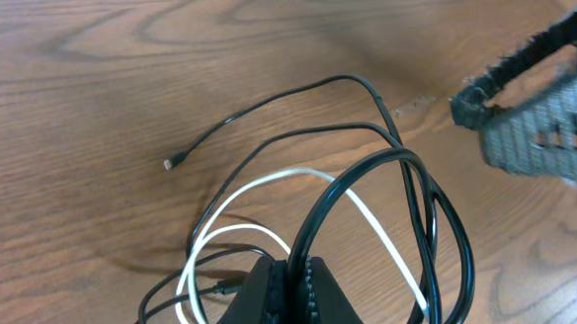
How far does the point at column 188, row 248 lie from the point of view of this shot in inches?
around 11.6 inches

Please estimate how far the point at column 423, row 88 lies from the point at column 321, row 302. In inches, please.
around 17.7 inches

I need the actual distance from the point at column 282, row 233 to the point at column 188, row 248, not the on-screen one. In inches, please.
around 3.6 inches

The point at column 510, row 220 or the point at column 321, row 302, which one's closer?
the point at column 321, row 302

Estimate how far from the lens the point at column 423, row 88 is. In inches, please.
around 17.8 inches

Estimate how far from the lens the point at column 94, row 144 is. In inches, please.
around 12.3 inches

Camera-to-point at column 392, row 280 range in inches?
around 13.0 inches

